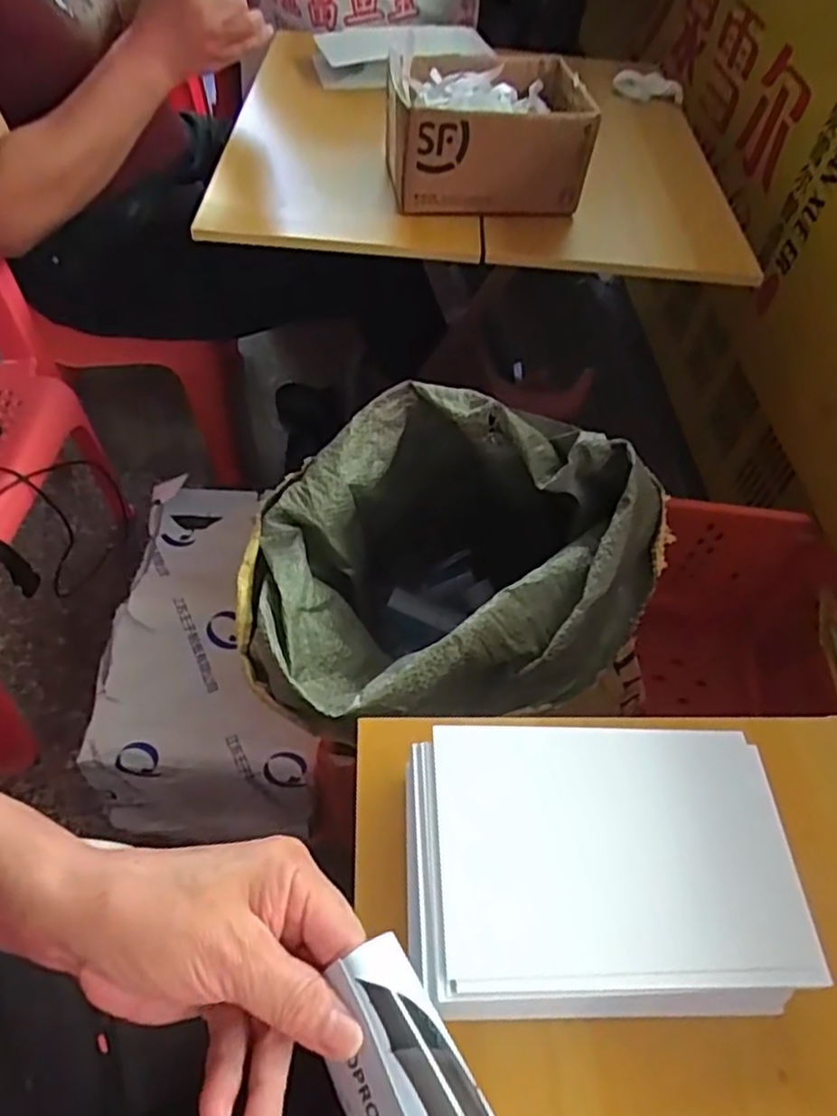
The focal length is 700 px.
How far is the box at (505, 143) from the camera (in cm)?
76.7
